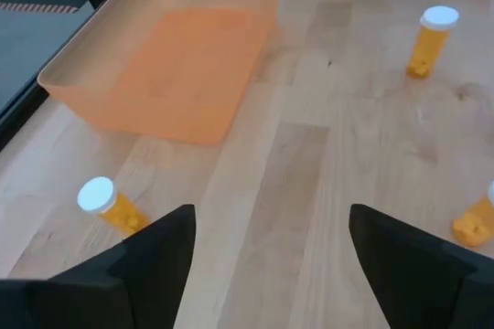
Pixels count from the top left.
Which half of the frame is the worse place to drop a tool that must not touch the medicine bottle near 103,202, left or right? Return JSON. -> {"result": "left"}
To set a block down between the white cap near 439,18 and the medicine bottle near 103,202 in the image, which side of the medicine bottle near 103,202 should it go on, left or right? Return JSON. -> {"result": "right"}
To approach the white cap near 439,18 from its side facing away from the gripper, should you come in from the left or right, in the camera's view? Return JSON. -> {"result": "right"}
